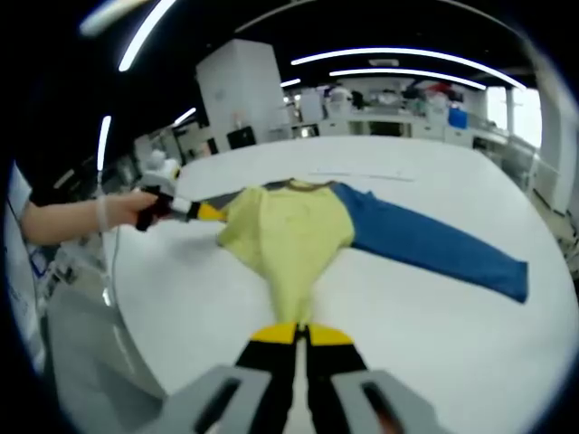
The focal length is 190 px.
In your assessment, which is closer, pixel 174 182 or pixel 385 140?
pixel 174 182

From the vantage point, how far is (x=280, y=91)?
2.693 metres

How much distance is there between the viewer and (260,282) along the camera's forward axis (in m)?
0.246

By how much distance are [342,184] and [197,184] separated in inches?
25.66

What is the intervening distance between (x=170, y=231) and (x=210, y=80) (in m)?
3.256

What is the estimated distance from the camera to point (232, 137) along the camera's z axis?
2.423 meters

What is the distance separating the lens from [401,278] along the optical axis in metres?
0.203

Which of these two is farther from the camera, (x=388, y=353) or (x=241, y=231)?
(x=241, y=231)

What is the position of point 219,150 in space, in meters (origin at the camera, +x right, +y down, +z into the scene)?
(-1.378, -1.449, 2.902)

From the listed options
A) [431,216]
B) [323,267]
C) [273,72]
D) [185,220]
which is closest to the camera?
[323,267]

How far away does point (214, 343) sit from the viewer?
178mm

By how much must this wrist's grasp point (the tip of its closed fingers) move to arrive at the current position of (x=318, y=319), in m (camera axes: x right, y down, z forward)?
(0.011, 0.037, 0.060)

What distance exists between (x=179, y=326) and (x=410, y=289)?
29.9 cm

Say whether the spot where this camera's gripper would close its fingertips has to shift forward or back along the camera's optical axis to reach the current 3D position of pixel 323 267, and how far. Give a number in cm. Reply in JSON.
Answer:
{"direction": "forward", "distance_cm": 11.4}

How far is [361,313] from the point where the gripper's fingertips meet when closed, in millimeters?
84

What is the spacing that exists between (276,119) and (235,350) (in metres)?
2.832

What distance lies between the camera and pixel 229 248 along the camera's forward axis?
1.042ft

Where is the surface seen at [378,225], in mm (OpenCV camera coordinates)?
(129, -12, 285)

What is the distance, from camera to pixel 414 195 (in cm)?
34.5

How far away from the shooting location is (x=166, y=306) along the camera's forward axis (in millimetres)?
231

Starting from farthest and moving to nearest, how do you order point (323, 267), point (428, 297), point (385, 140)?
point (385, 140)
point (323, 267)
point (428, 297)

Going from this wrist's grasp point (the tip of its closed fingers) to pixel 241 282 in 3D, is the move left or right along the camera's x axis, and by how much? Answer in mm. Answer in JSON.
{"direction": "left", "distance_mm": 91}

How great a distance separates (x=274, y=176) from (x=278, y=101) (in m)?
2.995

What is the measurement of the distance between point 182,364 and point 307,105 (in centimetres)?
264.5

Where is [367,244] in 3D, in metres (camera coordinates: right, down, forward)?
(0.098, 0.016, 0.254)

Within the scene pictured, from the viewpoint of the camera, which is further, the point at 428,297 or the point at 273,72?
the point at 273,72

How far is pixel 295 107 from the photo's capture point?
2.344 meters
